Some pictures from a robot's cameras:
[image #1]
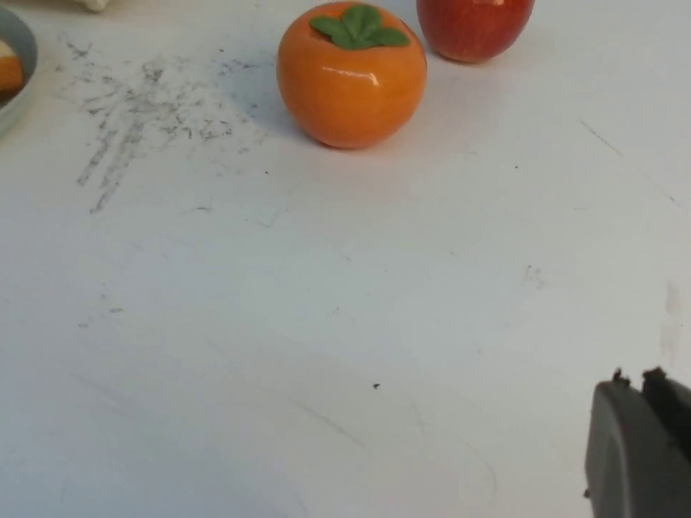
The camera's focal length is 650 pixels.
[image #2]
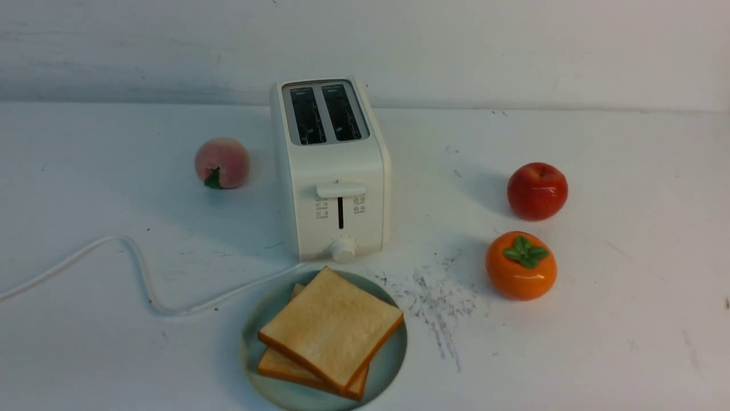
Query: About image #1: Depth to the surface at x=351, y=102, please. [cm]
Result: 33.3 cm or so.
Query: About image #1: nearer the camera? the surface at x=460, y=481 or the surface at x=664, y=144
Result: The surface at x=460, y=481, it seems.
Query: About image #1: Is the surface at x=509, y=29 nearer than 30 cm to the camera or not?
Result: no
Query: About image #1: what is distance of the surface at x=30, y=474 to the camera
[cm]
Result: 21.6 cm.
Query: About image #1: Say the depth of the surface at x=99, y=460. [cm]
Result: Somewhere near 22.2 cm.
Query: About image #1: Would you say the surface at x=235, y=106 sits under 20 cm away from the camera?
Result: no
